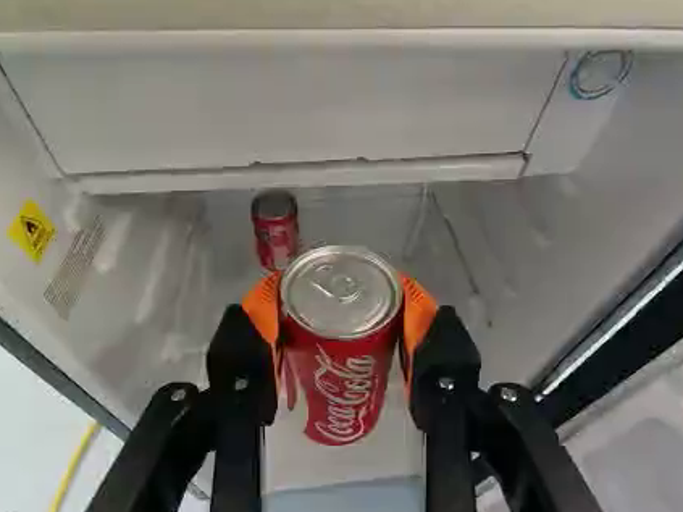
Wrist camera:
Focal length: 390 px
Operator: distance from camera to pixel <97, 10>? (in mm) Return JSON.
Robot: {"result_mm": 115}
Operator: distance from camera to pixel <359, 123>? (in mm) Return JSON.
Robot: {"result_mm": 251}
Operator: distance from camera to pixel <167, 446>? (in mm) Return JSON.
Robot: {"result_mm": 111}
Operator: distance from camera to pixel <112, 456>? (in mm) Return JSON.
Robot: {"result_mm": 729}
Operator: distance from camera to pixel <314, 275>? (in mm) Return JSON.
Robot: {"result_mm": 162}
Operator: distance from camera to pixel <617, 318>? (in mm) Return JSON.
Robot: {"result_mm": 301}
